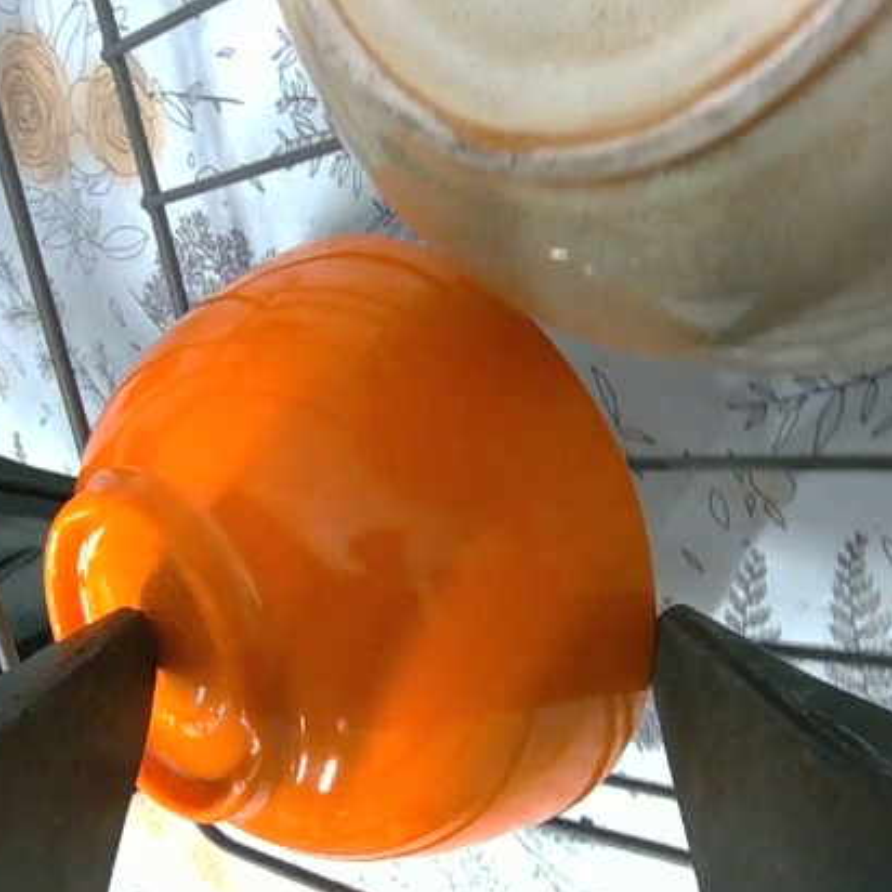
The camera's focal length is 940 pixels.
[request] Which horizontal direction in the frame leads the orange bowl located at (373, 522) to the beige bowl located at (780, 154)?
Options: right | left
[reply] right
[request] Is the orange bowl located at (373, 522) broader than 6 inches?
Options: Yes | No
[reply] No
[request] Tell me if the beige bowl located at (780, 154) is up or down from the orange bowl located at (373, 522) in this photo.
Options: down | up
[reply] up
